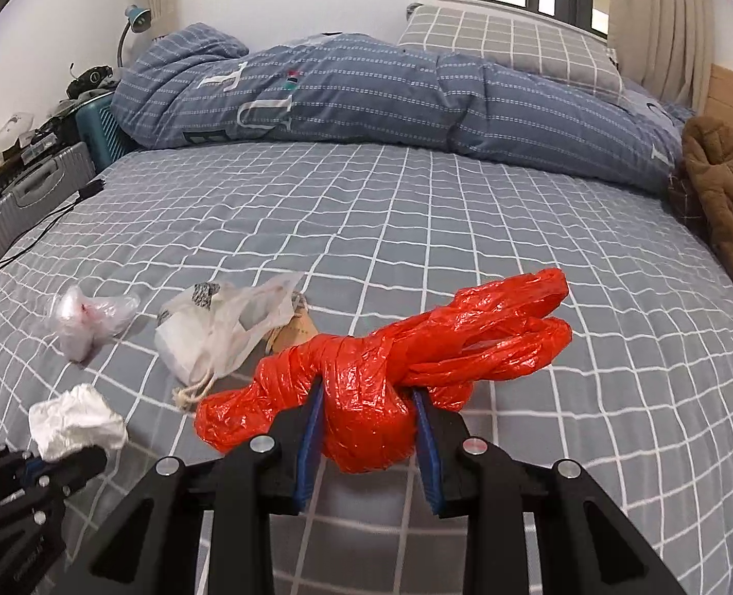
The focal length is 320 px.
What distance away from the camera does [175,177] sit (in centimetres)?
53.9

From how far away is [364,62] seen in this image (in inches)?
20.09

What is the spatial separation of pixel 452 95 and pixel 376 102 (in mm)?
147

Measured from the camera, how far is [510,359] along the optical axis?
8.8 centimetres

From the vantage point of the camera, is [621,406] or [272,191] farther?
[272,191]

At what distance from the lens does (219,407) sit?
0.11 meters

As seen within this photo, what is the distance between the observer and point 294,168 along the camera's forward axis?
51.7 cm

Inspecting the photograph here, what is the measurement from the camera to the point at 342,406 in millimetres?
92

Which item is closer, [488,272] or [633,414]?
[633,414]

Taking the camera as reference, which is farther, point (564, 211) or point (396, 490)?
point (564, 211)

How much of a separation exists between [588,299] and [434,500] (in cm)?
29.0

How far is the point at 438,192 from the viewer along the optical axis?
1.465 feet

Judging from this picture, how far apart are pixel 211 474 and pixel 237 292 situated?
0.15 m

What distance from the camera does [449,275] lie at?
0.28m

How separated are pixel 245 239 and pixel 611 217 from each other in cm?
58.2

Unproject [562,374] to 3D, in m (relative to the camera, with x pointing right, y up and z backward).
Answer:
(0.144, -0.055, -0.197)

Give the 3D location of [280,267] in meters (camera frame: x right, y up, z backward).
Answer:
(-0.081, 0.028, -0.291)

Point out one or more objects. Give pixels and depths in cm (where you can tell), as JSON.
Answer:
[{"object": "tissue", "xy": [76, 421]}, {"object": "brown jacket", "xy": [729, 199]}, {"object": "suitcase", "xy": [29, 199]}, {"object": "knotted red plastic bag", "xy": [390, 368], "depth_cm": 9.5}, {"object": "folded blue duvet", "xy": [390, 91], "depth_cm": 51.9}, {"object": "grey pillow", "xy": [508, 44]}]
